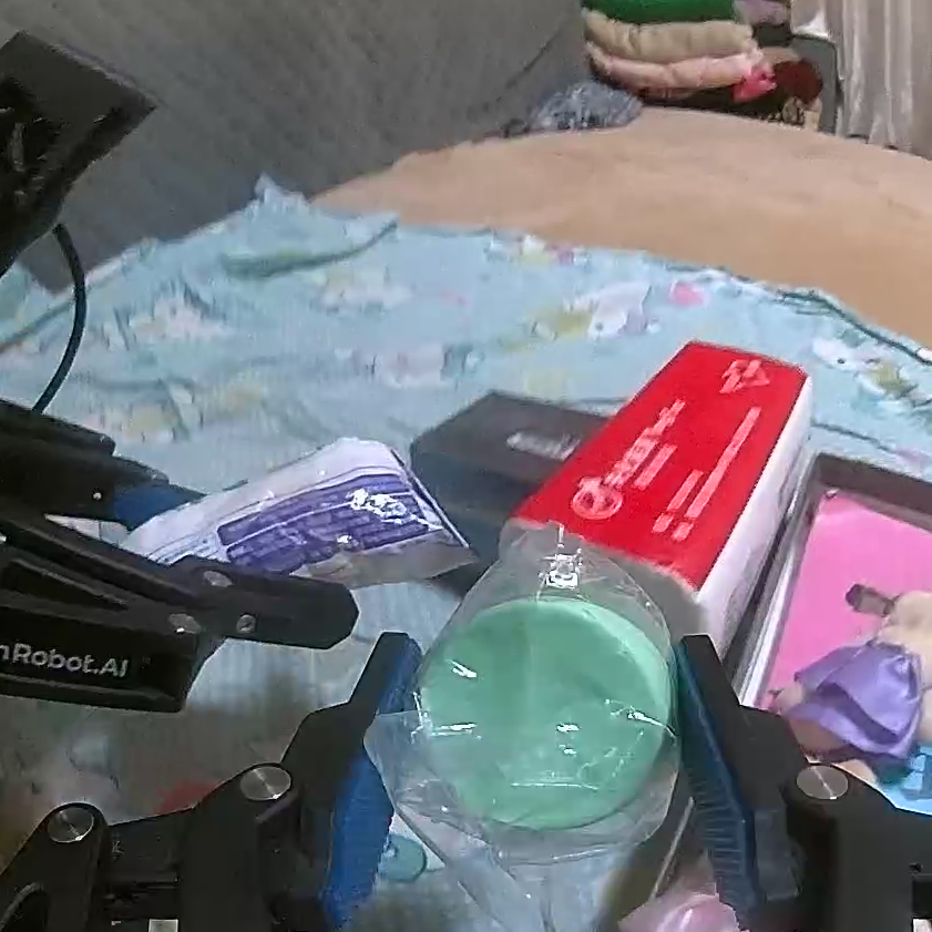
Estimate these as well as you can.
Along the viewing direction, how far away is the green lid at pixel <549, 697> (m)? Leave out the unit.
0.099
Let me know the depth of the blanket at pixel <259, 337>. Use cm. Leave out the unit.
52.2
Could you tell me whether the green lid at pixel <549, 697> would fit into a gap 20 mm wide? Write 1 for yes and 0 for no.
0
